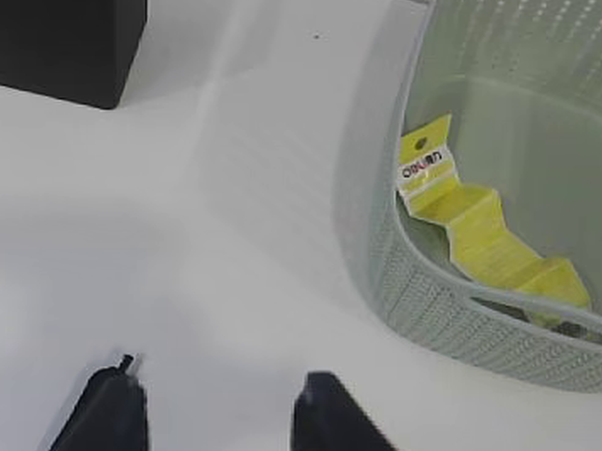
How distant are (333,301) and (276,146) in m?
0.095

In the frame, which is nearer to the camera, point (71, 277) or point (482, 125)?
point (71, 277)

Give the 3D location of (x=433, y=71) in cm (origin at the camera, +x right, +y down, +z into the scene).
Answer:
(7.3, -8.5, 47.1)

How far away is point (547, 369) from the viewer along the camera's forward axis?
0.369m

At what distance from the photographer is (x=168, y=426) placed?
0.365 m

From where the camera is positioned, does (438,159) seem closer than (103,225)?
No

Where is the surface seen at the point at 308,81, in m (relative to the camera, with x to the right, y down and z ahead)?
(0.004, -0.082, 0.475)

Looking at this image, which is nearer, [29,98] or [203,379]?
[203,379]

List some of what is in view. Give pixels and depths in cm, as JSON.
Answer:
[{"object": "basket", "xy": [526, 345], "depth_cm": 35.0}, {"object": "waste paper", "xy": [487, 228], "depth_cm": 43.2}]

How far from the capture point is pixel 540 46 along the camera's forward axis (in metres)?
0.472

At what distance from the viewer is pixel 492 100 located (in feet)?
1.593

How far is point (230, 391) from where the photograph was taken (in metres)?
0.378

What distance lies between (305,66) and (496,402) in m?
0.212

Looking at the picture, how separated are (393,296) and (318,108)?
0.458ft

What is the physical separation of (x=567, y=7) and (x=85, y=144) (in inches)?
10.33

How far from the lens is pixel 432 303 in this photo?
1.132 ft

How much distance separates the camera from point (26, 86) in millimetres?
434

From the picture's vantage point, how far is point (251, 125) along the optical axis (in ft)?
1.488
